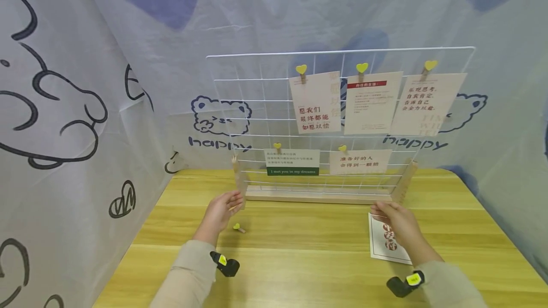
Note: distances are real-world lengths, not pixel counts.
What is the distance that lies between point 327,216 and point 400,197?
209 mm

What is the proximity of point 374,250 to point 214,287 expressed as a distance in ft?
1.329

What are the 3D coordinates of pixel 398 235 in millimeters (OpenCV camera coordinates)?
(238, 175, 417)

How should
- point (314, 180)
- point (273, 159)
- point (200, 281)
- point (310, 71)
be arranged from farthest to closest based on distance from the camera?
point (314, 180), point (273, 159), point (310, 71), point (200, 281)

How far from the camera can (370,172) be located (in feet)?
1.872

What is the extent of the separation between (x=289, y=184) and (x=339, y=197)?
6.27 inches

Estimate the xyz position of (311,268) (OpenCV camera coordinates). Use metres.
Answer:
(0.089, 0.312, 0.529)

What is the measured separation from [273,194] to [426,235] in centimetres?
43.2

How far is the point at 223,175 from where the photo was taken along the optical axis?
82.4cm

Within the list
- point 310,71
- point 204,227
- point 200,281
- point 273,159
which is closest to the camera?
point 200,281

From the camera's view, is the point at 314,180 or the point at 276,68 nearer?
the point at 276,68

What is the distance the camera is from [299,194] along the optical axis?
675 mm

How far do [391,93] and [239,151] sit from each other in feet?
1.627

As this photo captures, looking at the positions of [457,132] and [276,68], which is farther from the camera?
[457,132]

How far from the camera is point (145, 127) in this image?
636 mm

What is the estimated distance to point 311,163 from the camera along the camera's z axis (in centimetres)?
56.2

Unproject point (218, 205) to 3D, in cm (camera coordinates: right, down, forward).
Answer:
(-11.9, 12.0, 45.2)

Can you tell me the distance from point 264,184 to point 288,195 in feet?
0.285

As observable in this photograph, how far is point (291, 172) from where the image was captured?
1.961ft

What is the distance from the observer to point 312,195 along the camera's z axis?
0.670 m

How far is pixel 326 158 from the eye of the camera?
0.554m

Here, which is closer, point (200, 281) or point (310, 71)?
point (200, 281)

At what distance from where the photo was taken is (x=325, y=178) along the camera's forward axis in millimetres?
623
